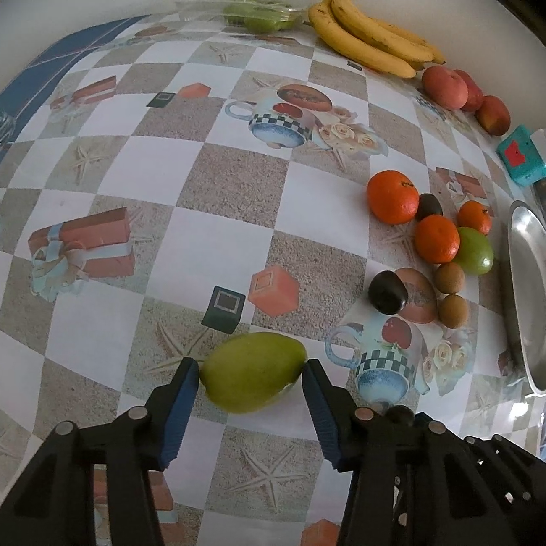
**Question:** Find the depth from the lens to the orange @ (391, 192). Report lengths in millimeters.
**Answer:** 144mm.

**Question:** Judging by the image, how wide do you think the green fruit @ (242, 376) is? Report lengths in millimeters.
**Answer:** 49mm.

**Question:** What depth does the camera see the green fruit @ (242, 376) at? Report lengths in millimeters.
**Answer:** 112mm.

